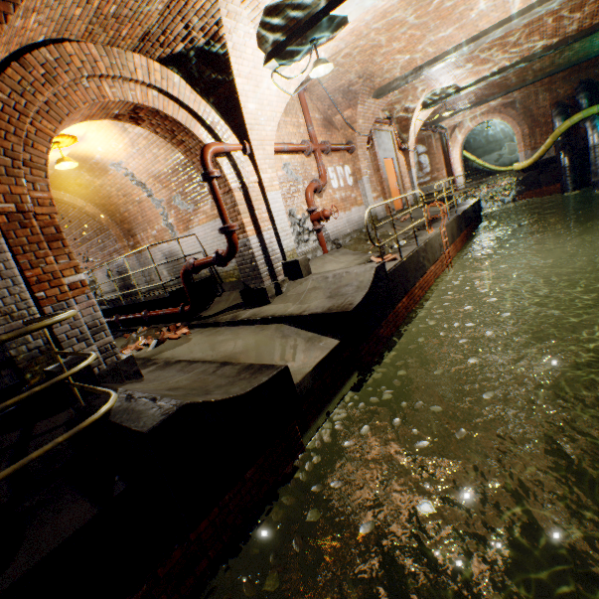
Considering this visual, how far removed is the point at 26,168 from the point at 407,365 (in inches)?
278

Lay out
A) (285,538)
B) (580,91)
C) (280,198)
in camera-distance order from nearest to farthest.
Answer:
(285,538) → (280,198) → (580,91)

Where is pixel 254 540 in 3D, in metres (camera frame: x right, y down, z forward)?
(-0.46, 2.47, 3.26)

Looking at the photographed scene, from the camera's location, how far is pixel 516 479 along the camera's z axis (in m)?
6.79

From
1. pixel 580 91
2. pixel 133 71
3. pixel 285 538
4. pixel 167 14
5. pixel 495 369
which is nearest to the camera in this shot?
pixel 285 538

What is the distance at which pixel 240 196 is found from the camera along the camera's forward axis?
666 cm

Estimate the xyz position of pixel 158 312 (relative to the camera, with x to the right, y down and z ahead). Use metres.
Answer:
(-3.92, 0.36, 8.80)

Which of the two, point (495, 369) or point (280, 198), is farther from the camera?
point (495, 369)

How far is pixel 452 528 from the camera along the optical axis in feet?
19.5

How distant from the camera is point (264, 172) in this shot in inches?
270

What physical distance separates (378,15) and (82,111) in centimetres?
566

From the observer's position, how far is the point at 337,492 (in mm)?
4754

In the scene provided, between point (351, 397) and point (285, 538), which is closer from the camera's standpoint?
point (285, 538)

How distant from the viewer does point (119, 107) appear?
5097 mm

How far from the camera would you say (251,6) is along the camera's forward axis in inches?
185

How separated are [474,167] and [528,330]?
23117 millimetres

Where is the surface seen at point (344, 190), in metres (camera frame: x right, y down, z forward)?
(1.40, -3.43, 9.98)

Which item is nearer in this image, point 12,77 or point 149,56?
point 12,77

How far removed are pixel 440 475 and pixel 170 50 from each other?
948 cm

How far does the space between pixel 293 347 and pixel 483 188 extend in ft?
73.2

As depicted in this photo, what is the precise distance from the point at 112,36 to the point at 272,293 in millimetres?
4883

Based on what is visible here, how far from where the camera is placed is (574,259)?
17289mm

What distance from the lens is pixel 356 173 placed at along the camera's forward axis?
35.0 ft
